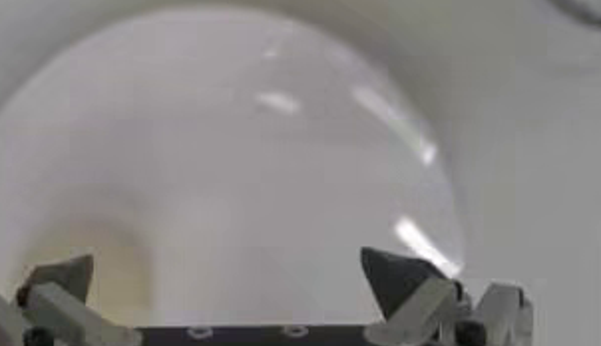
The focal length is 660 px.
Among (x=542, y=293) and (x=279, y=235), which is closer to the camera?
(x=279, y=235)

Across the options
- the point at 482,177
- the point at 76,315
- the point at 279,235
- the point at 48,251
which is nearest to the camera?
the point at 76,315

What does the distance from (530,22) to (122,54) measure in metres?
0.28

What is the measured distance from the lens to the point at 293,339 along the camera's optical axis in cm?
16.7

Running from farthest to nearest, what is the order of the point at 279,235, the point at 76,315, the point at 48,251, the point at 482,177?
the point at 482,177
the point at 279,235
the point at 48,251
the point at 76,315

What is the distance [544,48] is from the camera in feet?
1.56

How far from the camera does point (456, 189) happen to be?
458 millimetres

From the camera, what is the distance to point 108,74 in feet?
1.19

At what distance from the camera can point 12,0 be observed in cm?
35.5

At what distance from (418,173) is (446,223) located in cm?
3.8

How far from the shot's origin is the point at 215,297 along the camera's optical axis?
1.331 feet

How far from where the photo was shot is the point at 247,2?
403 millimetres

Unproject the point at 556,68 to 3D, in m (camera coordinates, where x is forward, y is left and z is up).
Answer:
(0.479, -0.175, 0.074)

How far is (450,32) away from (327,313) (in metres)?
0.20

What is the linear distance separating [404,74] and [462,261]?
0.13 m

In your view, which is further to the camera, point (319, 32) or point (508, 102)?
point (508, 102)

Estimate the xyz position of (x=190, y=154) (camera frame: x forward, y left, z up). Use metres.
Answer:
(0.391, 0.067, 0.012)

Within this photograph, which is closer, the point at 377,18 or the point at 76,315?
the point at 76,315

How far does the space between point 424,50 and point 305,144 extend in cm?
10.5

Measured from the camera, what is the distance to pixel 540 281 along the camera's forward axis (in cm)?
48.4

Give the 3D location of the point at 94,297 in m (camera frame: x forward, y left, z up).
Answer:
(0.379, 0.121, -0.073)

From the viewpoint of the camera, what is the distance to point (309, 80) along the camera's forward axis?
40.6cm

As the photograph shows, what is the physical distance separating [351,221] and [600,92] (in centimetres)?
20.8
